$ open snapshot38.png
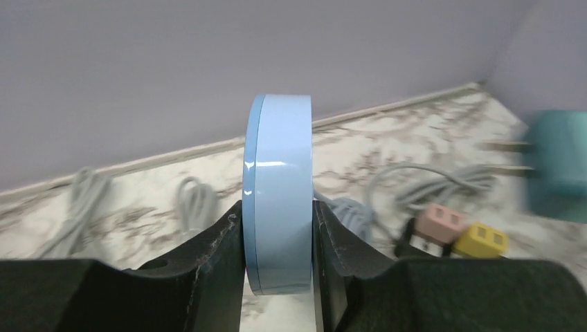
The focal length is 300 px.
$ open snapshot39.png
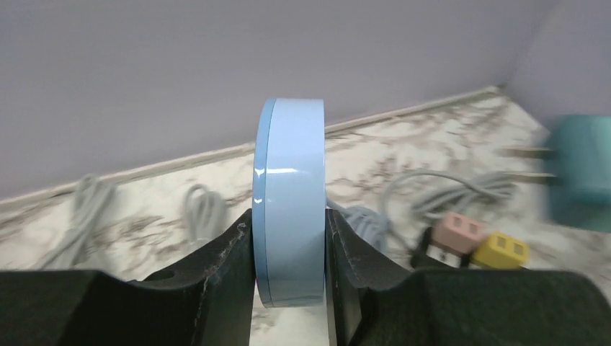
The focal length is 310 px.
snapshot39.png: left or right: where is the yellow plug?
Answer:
right
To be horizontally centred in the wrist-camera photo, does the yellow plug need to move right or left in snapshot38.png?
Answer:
left
